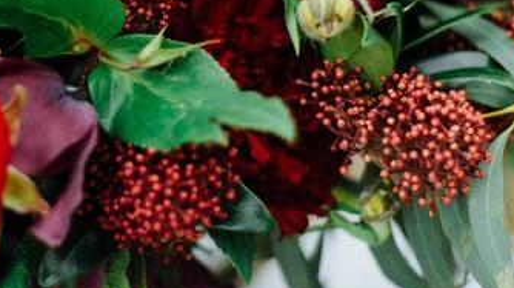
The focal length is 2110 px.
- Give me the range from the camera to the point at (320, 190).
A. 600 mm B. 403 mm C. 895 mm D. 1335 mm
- A
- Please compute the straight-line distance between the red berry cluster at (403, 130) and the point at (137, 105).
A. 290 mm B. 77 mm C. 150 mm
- B
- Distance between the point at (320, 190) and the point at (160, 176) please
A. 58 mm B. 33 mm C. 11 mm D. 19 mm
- A
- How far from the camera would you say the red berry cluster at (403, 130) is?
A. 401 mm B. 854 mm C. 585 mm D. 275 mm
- C
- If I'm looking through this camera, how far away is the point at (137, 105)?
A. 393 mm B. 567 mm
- B
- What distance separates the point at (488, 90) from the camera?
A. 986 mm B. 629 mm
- B
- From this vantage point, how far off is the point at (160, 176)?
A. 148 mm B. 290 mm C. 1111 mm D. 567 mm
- D
